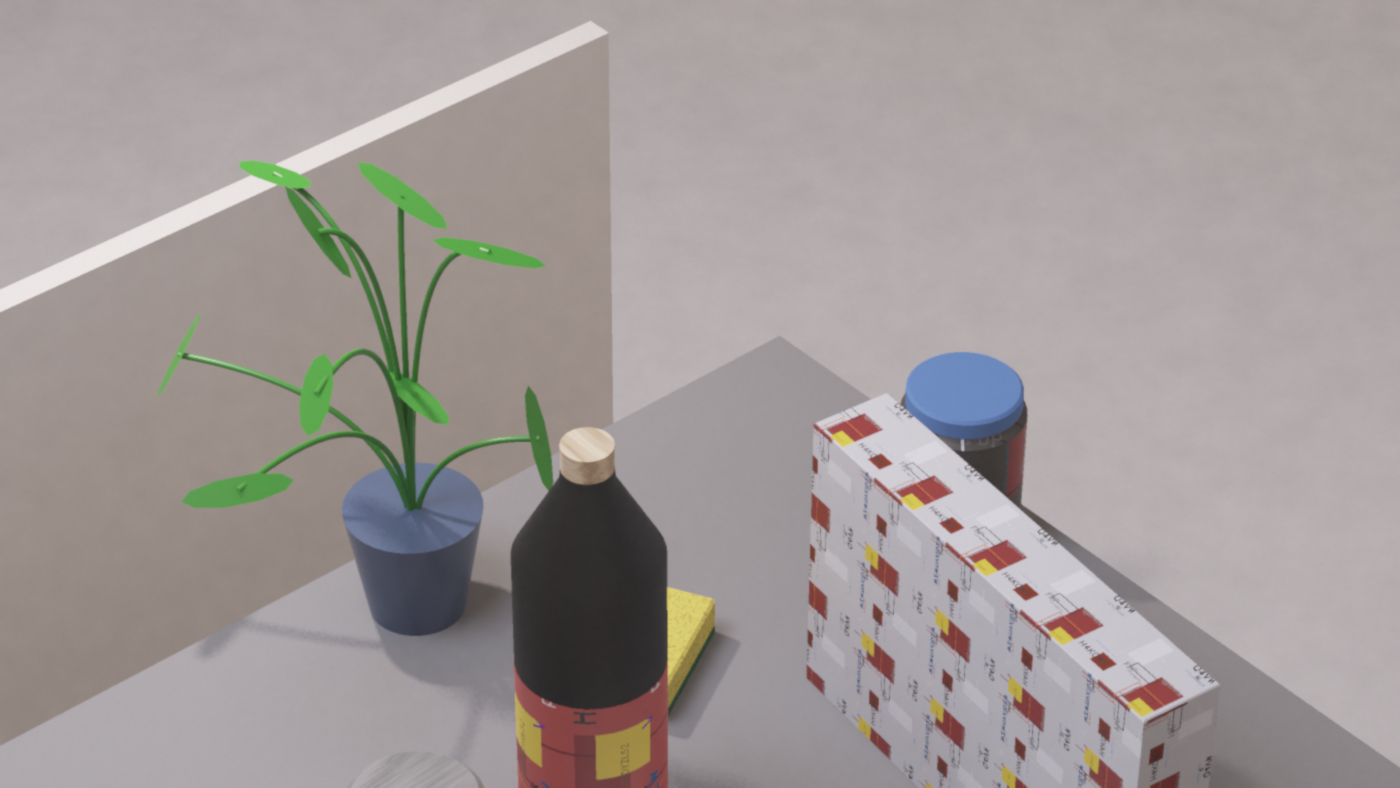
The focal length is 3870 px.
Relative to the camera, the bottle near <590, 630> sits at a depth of 2.1m.
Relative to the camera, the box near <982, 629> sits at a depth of 2.2m.
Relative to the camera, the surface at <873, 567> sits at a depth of 2.3m.
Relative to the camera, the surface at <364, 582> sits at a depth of 2.4m.
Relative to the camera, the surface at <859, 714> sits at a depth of 2.4m.
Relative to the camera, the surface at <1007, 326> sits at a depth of 3.8m.
